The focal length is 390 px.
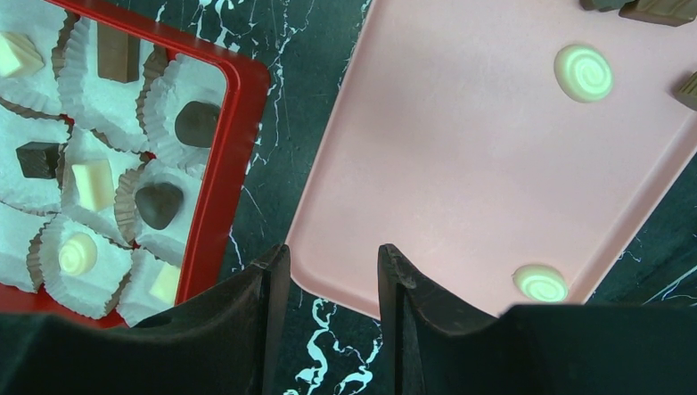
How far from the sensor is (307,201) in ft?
0.935

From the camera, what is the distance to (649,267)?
277 mm

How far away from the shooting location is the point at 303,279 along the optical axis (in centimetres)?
30.3

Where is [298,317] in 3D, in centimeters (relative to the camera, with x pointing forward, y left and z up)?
(32.6, 4.3, -10.2)

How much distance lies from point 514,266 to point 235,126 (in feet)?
0.723

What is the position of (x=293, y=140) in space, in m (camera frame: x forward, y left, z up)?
(0.277, 0.039, 0.040)

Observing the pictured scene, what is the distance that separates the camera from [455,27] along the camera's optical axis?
24.0 centimetres

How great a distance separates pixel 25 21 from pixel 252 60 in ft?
0.518

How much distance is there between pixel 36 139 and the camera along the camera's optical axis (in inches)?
11.42

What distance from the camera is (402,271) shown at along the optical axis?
107 mm

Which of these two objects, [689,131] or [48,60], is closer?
[689,131]

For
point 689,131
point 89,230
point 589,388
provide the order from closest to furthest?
point 589,388, point 689,131, point 89,230

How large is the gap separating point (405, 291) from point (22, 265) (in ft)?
1.249

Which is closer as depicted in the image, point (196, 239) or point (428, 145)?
point (196, 239)

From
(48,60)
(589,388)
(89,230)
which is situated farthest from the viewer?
(89,230)

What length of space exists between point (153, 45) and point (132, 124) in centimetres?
5.8

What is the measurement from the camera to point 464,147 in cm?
26.3

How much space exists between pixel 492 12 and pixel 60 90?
28.7cm

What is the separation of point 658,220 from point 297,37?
0.279 m

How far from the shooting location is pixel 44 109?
0.277 m

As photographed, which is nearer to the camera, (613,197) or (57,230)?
(613,197)

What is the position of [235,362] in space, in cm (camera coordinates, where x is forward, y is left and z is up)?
(7.7, 2.3, -3.3)

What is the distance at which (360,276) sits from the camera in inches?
11.96
